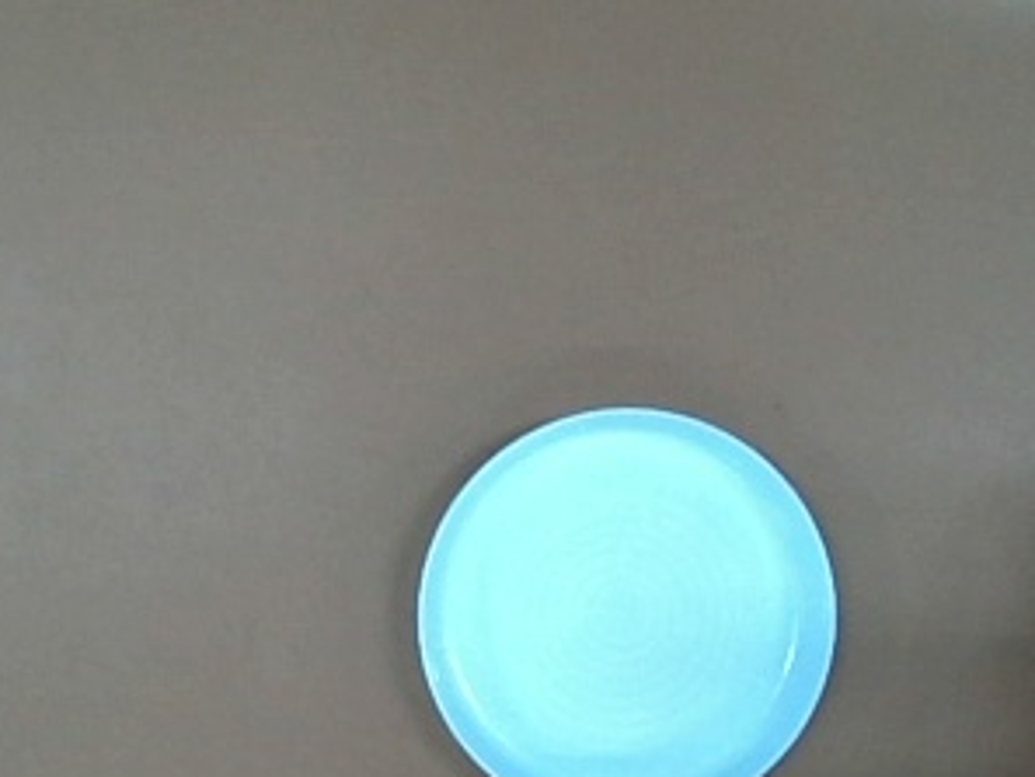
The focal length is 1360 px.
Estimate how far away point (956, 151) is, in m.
0.619
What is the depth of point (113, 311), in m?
0.617
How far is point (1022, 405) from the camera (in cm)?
62.1
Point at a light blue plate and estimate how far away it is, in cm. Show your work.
Position in the image: (632, 583)
Endpoints: (419, 616), (834, 616)
Size in the image = 834 - 419 = 415 px
Real size ≈ 18.6 cm
Distance = focal length × real size / size in the image = 1360 × 18.6 / 415 = 61.0 cm
